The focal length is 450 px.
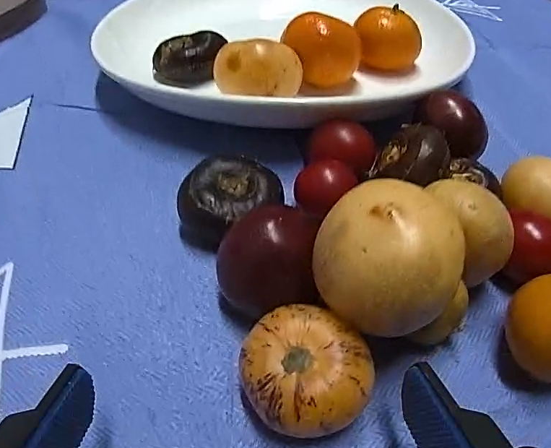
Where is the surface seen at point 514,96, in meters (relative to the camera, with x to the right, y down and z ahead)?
(0.170, -0.092, 0.274)

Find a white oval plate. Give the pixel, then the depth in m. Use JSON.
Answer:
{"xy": [132, 47], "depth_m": 0.289}

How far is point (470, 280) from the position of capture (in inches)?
5.87

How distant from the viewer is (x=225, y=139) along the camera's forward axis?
0.233 meters

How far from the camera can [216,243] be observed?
0.603 feet

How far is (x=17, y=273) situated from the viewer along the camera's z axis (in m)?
0.173

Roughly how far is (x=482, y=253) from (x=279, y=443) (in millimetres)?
92

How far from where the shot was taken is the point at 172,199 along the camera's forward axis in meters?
0.203

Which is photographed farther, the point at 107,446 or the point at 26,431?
the point at 107,446

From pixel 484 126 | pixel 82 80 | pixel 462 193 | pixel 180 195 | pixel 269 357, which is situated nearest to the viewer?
pixel 269 357

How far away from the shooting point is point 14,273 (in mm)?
173

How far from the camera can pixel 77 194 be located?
20.8cm

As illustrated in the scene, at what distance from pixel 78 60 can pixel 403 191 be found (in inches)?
12.06

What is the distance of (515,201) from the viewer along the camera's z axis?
0.179m

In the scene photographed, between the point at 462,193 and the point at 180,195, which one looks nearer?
the point at 462,193

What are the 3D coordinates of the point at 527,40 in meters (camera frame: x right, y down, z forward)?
(0.243, -0.177, 0.350)

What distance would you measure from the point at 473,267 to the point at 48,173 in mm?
213

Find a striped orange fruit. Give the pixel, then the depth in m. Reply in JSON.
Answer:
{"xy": [307, 372], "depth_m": 0.116}
